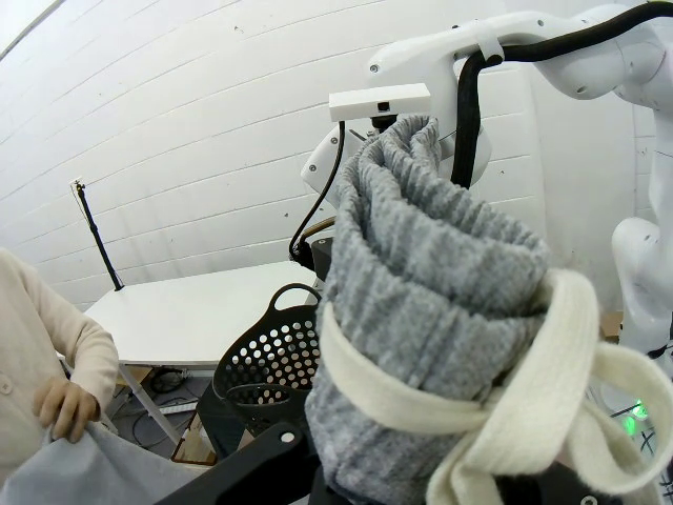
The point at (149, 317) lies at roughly 1.27 m from the camera.
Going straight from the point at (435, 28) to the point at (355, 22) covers 0.34 m.
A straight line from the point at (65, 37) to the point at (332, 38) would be 1.48 m long.
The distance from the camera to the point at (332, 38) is 1.42 m.
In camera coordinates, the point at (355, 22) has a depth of 1.38 m.
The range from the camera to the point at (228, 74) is 1.52 m.
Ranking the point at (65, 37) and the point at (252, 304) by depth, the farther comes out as the point at (65, 37).
